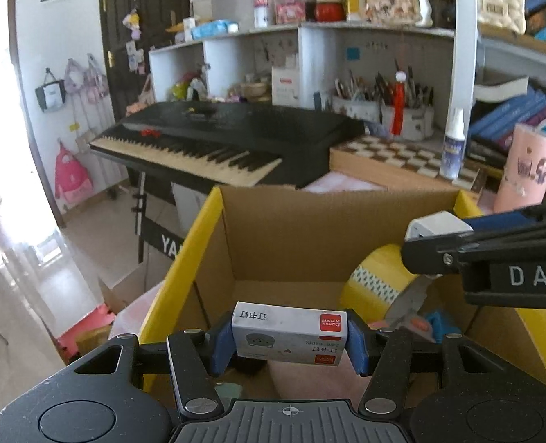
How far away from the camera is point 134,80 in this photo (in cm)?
173.3

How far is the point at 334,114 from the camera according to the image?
2.304 feet

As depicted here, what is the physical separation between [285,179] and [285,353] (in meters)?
0.414

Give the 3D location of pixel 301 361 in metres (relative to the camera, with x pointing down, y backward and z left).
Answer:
(0.063, -0.127, -0.012)

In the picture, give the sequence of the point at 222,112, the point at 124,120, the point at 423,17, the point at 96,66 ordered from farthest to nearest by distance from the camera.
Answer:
the point at 96,66, the point at 124,120, the point at 222,112, the point at 423,17

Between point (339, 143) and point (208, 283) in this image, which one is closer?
point (208, 283)

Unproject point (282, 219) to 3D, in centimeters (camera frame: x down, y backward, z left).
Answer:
(-0.2, -28.7, -0.9)

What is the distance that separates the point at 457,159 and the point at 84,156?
7.947 ft

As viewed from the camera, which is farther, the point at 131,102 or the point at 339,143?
the point at 131,102

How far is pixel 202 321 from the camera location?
0.224m

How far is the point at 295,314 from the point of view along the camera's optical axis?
0.126 meters

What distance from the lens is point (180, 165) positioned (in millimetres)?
648

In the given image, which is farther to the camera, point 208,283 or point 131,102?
point 131,102

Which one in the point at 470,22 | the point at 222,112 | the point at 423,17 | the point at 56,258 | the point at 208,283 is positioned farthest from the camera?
the point at 56,258

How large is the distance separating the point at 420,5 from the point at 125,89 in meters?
2.048

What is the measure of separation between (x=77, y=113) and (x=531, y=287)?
2.527m

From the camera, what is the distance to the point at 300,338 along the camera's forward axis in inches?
4.70

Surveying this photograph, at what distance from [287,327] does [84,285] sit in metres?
1.731

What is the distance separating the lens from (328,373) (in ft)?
0.535

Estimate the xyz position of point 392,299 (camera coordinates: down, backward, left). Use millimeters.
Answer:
(56, -205, -87)

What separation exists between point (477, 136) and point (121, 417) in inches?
27.44

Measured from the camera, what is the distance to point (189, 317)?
197 mm

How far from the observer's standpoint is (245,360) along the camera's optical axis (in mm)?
232
